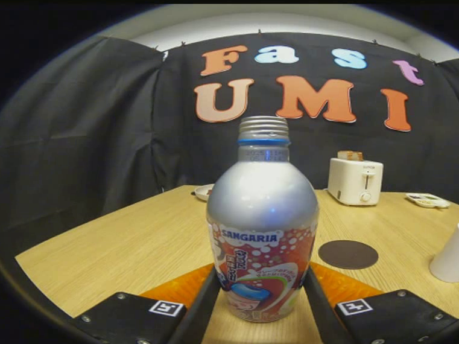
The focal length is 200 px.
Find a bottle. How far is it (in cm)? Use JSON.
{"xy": [262, 224], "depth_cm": 9.7}
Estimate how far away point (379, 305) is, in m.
0.067
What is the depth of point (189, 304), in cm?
8.9
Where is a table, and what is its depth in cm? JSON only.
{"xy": [131, 243], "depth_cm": 28.6}
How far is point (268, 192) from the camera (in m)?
0.100
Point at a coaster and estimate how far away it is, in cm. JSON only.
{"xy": [348, 254], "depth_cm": 26.3}
